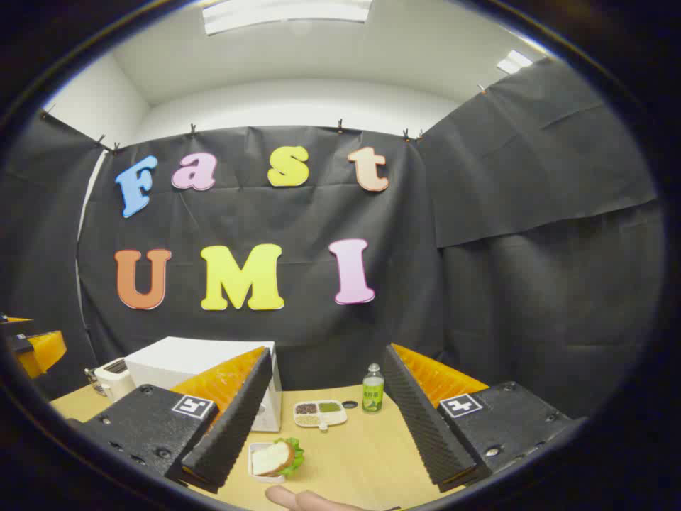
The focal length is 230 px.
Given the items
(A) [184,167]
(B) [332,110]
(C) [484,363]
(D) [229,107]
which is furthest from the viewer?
(B) [332,110]

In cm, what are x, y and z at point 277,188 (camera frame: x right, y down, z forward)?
(-27.5, -34.3, 95.0)

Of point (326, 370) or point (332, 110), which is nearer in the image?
point (326, 370)

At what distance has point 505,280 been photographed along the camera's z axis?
0.637 meters

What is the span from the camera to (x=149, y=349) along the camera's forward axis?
44.6 centimetres

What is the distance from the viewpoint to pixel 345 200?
39.06 inches

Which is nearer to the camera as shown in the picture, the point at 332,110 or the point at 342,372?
the point at 342,372

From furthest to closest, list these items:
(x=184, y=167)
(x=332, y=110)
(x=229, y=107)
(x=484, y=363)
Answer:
1. (x=332, y=110)
2. (x=229, y=107)
3. (x=184, y=167)
4. (x=484, y=363)

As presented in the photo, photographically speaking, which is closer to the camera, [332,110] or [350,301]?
[350,301]

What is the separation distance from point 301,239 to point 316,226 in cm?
9.4

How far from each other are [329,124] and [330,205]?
61.6cm

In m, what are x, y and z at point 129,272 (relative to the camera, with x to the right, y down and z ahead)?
(-0.881, 0.078, 0.641)

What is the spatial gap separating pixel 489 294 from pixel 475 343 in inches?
9.06

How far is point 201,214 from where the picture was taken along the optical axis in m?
0.829

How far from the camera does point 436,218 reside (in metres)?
1.005

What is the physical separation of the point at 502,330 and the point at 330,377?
2.372 feet

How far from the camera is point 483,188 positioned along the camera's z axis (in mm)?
727

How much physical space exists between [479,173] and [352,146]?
2.148 feet

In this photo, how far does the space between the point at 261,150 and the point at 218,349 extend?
3.265ft

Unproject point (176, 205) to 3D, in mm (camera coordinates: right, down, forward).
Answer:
(-706, -256, 782)

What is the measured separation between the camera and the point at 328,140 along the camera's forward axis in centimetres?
104.3

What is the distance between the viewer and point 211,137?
2.796ft

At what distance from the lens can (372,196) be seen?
3.387 ft
